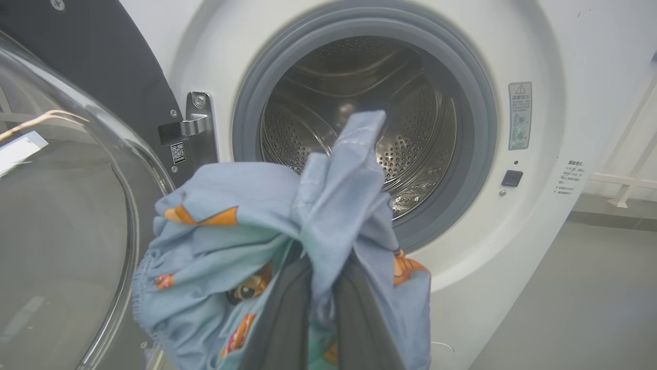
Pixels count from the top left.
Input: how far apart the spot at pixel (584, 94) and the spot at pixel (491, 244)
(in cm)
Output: I get 21.7 cm.
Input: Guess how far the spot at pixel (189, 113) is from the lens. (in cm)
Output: About 28.4 cm from the camera.
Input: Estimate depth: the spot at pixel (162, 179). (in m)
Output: Looks like 0.238 m.
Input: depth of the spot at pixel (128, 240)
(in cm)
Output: Depth: 21.6 cm.
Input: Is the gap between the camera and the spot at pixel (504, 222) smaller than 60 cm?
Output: Yes.
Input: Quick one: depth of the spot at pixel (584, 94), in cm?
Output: I'd estimate 25.9 cm.
